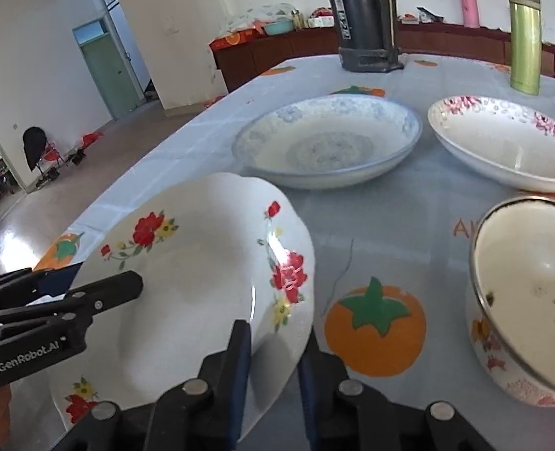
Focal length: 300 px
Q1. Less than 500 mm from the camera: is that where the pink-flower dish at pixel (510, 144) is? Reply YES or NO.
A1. YES

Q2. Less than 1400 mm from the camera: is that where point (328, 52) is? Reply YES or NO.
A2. NO

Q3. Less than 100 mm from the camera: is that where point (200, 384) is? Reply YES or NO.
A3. YES

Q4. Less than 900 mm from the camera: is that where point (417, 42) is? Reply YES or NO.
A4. NO

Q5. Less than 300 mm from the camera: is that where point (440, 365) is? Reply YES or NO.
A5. YES

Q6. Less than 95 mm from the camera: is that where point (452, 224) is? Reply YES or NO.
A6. NO

